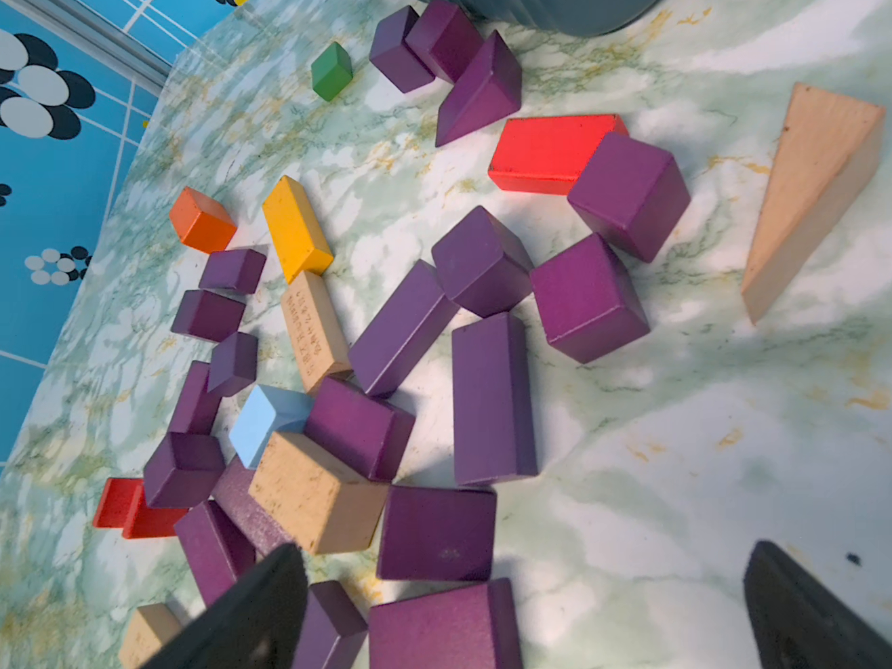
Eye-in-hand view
Swiping the purple bar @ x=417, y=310 away from the gripper: left or right, from the camera's view? Answer: left
After a horizontal flip of the picture, which one should I tell a viewer is the leftmost, the tan block @ x=327, y=505 or the purple brick @ x=589, y=305? Answer: the purple brick
Would sliding the purple brick @ x=589, y=305 rightward in the image start closing the horizontal gap to the purple bar? Answer: no
